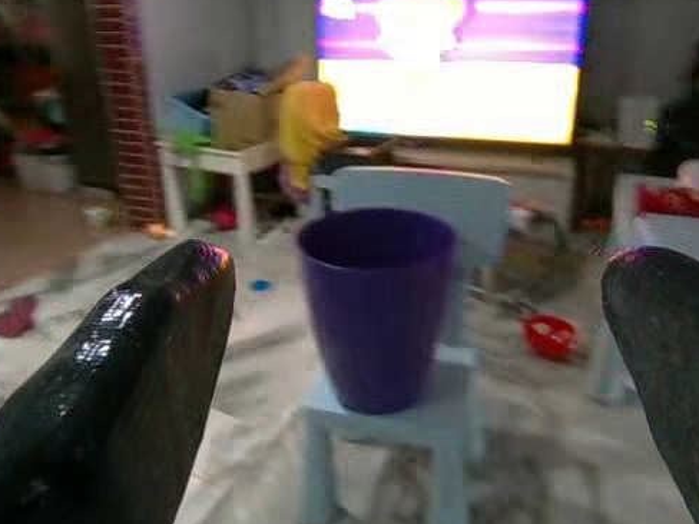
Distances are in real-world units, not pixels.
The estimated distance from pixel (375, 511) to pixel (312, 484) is 16 centimetres.
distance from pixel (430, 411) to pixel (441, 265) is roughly 27 centimetres
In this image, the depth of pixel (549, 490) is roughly 121 centimetres.
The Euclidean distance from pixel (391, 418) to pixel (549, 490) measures 45 centimetres.
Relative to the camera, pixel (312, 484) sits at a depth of 111 centimetres.
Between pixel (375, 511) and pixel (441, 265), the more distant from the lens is pixel (375, 511).
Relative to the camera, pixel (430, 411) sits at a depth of 101 centimetres.
